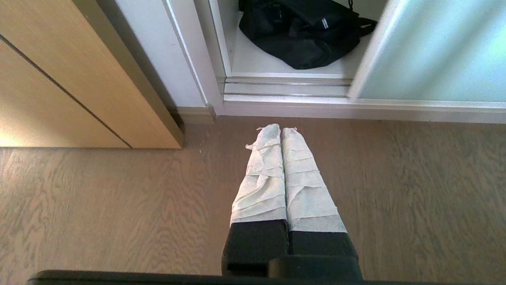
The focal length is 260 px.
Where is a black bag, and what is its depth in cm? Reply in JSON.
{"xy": [306, 31], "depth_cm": 75.3}
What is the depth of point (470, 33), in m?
0.51
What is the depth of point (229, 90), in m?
0.79
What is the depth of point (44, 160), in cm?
81.0
